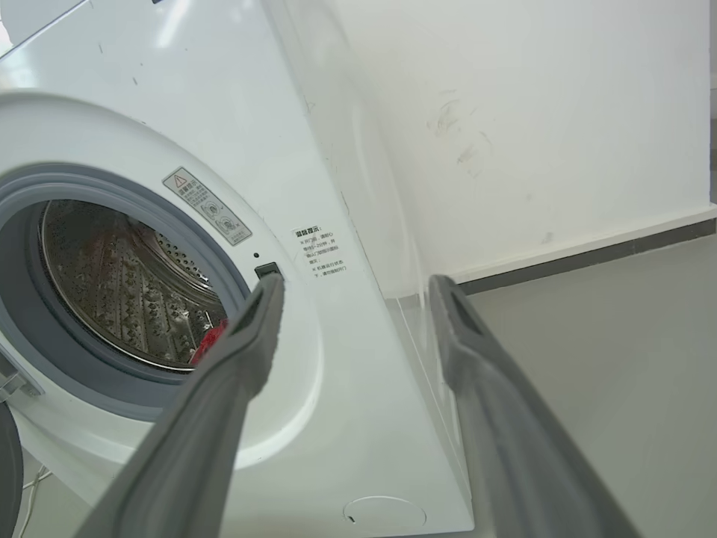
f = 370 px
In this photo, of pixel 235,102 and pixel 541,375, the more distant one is pixel 541,375.
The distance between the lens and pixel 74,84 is 0.268 m.
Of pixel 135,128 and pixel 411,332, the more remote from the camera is pixel 411,332.
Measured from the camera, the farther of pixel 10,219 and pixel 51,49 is pixel 10,219.
